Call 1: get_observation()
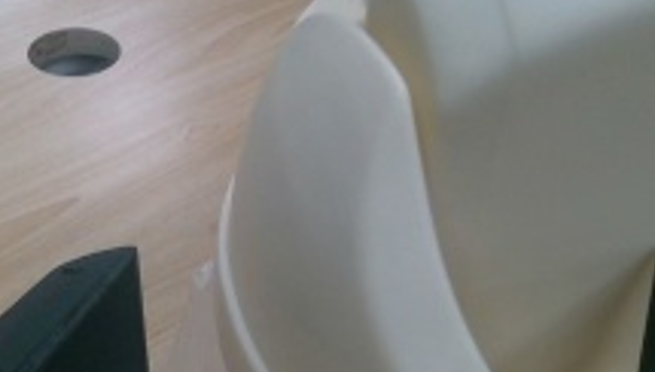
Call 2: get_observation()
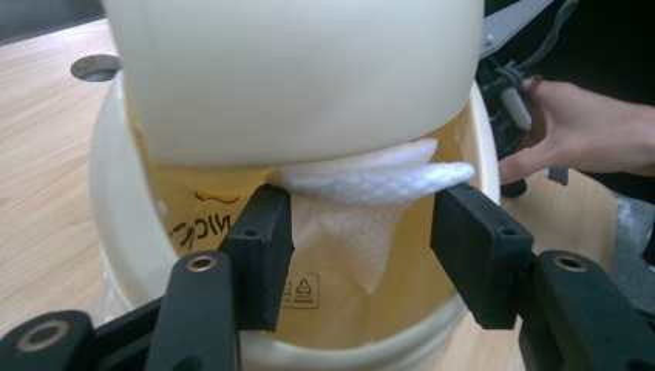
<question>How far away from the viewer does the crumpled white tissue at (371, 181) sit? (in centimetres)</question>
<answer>10.8 centimeters</answer>
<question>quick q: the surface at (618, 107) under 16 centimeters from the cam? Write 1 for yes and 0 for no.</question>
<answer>0</answer>
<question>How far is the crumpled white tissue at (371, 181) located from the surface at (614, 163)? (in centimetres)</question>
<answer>21.1 centimeters</answer>
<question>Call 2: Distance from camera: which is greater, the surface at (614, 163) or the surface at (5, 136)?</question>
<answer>the surface at (5, 136)</answer>
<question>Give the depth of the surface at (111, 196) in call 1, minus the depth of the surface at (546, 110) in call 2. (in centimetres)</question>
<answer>6.1 centimeters</answer>
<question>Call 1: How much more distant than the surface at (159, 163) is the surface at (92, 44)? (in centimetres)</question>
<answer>6.8 centimeters</answer>
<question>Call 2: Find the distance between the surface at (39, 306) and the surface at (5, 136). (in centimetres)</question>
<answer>16.3 centimeters</answer>
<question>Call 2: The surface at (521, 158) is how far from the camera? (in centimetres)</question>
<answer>24.4 centimeters</answer>
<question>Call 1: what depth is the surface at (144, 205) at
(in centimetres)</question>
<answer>30.8 centimeters</answer>
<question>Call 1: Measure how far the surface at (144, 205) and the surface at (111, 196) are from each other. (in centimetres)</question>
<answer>1.6 centimeters</answer>
